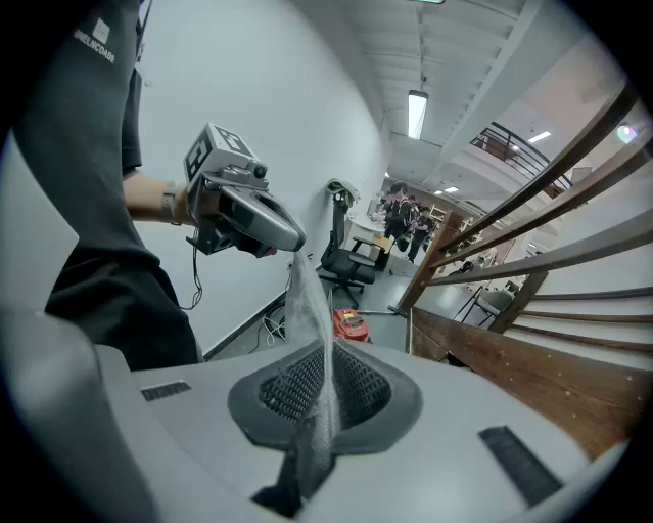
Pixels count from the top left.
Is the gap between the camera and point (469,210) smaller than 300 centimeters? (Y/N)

N

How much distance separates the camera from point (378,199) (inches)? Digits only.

139.4

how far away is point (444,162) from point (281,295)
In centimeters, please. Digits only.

412.6

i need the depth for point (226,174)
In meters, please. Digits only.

0.148

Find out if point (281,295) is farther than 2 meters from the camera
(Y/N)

N

